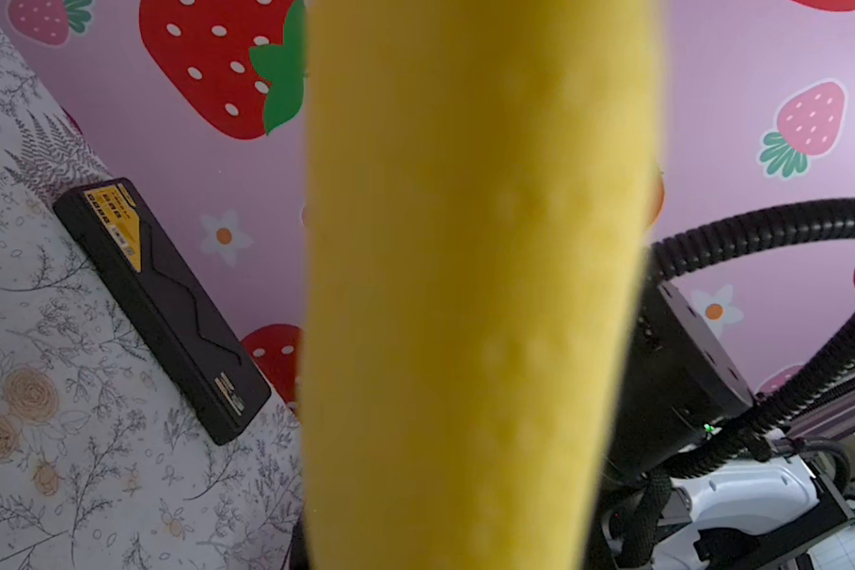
Q1. Where would you grab the black box at (x=103, y=213), its left or right side, to pull it in toward the middle of the image?
A1. right

Q2. To move the black box at (x=103, y=213) away from the middle of the image, do I slide it right or left?
A2. left

